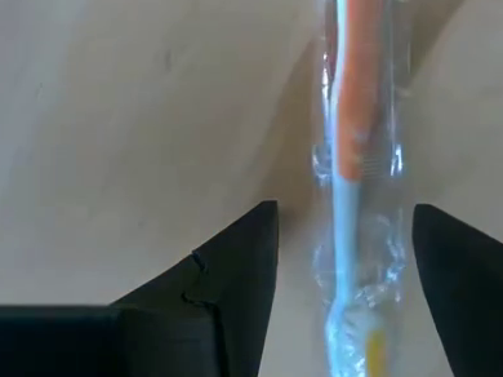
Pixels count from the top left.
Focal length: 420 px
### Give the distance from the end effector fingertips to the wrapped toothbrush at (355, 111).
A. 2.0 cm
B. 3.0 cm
B

